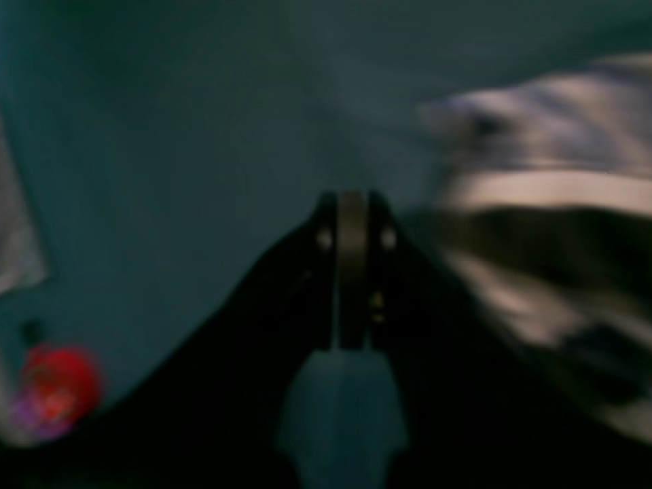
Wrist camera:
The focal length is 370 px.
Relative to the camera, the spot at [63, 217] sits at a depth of 234 millimeters.
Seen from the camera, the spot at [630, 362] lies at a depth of 121 millimeters.
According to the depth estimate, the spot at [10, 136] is 241 millimeters from the camera.
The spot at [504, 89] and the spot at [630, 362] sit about 106 millimeters from each other.
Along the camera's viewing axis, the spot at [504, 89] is 126 millimeters out.
